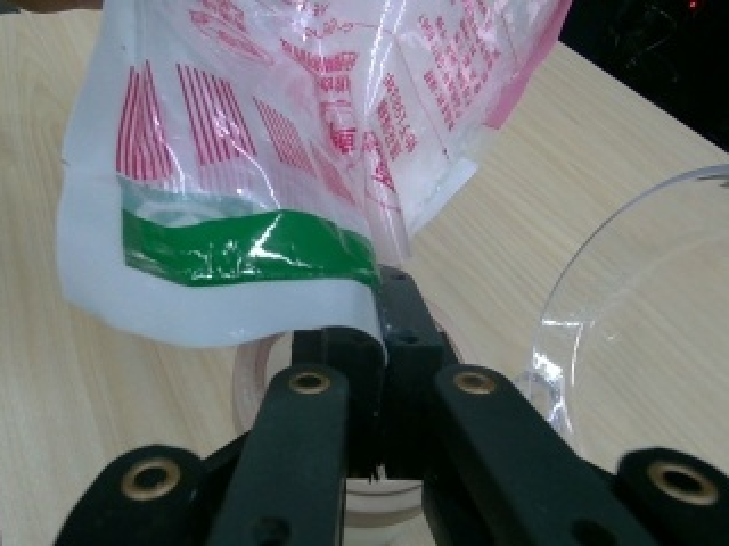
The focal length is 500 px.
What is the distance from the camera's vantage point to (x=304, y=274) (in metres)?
0.088

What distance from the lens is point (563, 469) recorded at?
0.196 ft

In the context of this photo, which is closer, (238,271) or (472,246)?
(238,271)

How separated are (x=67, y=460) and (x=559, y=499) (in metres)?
0.216

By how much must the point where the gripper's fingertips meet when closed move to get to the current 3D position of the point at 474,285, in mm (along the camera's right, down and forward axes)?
(69, 1, 200)

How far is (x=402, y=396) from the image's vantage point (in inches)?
3.28

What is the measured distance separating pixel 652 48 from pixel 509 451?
7.197ft

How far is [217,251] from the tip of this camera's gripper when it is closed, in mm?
39

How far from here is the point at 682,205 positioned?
12.6 cm

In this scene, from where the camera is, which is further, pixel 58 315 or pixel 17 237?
pixel 17 237

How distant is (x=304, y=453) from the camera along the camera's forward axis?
0.198 feet

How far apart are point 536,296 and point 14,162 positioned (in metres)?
0.346

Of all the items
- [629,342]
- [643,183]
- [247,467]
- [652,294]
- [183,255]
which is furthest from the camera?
[643,183]

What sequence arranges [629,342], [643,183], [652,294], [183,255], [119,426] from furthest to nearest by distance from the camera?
1. [643,183]
2. [652,294]
3. [629,342]
4. [119,426]
5. [183,255]

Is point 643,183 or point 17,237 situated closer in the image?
point 17,237

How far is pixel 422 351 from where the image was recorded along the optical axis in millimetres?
83

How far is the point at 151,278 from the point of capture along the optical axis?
0.260ft

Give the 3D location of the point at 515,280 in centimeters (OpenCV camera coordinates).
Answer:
(9.5, 0.5, 32.3)

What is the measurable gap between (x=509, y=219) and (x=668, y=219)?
0.231m

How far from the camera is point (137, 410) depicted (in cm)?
22.1

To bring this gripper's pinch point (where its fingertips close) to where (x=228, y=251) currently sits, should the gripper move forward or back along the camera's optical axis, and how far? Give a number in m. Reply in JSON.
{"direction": "back", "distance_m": 0.029}

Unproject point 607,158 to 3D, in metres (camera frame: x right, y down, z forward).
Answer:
(0.204, -0.097, 0.436)

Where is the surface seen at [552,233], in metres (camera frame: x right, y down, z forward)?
(0.130, -0.028, 0.359)

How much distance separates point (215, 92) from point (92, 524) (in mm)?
75

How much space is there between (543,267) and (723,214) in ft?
0.712

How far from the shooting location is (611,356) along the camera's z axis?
0.983ft

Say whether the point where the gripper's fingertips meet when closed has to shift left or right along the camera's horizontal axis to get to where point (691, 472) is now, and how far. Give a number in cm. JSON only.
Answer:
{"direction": "right", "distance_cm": 4.0}
